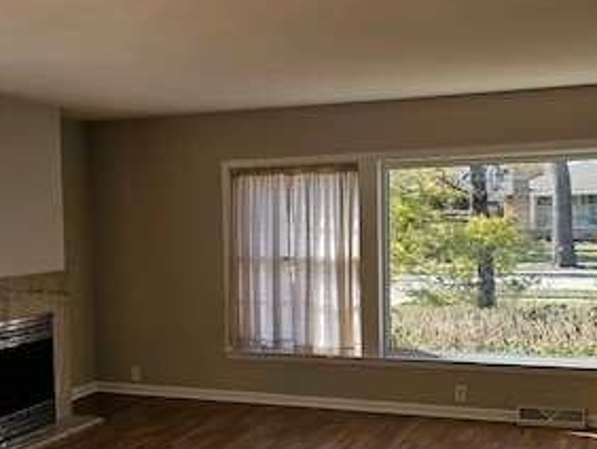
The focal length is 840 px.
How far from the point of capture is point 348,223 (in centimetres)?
701

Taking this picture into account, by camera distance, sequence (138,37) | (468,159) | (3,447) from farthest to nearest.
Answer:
1. (468,159)
2. (3,447)
3. (138,37)

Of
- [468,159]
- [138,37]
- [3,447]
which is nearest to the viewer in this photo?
[138,37]

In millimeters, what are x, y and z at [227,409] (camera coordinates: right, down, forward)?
(-608, 1578, 7090)

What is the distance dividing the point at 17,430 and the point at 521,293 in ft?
13.2

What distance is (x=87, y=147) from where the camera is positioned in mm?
7790

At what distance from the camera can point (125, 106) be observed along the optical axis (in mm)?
6780

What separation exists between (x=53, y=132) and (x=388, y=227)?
2.82 meters

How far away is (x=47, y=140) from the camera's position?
21.3 ft

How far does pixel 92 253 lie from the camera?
7805 mm

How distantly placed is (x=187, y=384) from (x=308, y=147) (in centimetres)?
239

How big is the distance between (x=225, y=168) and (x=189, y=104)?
779mm

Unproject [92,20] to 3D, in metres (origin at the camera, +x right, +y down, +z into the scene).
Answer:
(-0.94, -0.93, 3.82)

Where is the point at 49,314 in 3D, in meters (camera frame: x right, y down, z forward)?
(-1.96, 0.71, 6.44)

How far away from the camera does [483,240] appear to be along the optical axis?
6960mm

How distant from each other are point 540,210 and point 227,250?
2559mm

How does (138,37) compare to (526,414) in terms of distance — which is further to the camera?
(526,414)

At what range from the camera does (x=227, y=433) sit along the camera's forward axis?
20.8 ft

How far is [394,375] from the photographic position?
6944mm

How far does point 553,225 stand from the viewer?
679 centimetres

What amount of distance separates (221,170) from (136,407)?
7.19ft

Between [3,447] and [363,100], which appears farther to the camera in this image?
[363,100]

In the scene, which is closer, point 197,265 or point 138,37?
point 138,37
